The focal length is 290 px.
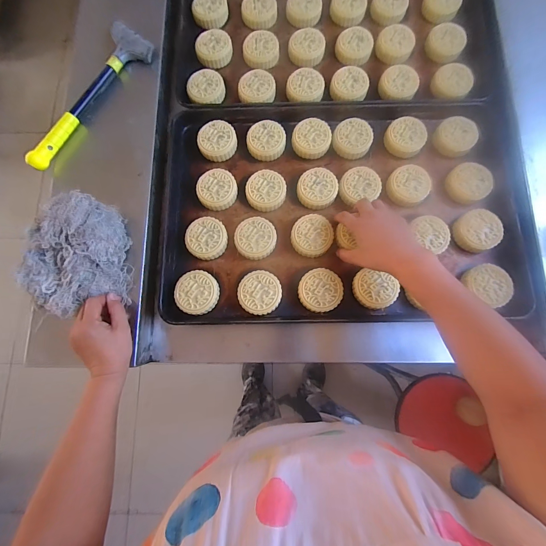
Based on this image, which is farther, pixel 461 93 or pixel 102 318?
pixel 461 93

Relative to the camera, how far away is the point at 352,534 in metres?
0.215

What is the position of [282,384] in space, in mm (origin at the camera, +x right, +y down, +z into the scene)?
(40, 490, 1266)

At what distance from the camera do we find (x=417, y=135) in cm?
52.2

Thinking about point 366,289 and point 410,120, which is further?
point 410,120

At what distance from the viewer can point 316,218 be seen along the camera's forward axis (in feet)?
1.614

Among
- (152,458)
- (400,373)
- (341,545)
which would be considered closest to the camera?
(341,545)

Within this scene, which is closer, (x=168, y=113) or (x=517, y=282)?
(x=517, y=282)

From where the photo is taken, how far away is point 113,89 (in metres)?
0.548

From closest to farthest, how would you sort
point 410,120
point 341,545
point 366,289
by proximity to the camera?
point 341,545, point 366,289, point 410,120

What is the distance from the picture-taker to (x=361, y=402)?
1.296 m

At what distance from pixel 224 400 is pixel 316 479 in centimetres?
145.2

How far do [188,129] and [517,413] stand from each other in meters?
0.634

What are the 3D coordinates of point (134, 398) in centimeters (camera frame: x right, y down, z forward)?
(-60.8, 55.1, 126.0)

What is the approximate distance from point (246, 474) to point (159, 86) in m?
0.644

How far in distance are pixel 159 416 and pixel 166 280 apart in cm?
114.9

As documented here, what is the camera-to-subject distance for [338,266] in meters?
0.498

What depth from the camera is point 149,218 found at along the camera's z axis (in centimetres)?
50.4

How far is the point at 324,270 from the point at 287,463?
28.2cm

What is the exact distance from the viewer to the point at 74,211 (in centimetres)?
42.4

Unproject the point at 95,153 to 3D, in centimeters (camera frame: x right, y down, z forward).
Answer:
(-32.0, -21.6, 52.0)

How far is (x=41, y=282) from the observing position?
16.76 inches

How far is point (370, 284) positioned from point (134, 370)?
117.5 centimetres
